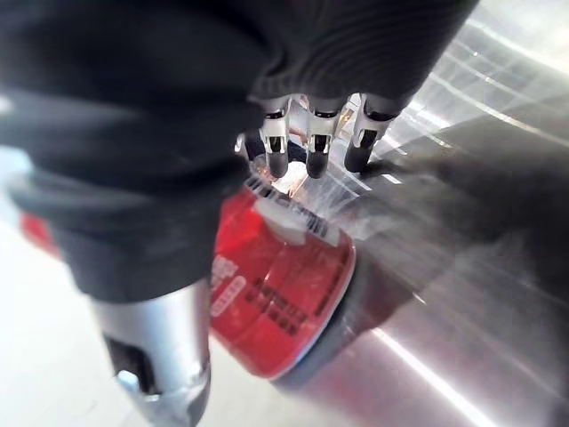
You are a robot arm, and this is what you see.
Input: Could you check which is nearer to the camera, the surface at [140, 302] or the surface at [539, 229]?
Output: surface at [140, 302]
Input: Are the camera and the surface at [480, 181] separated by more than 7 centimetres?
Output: yes
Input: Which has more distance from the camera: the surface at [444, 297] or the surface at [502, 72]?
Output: surface at [502, 72]
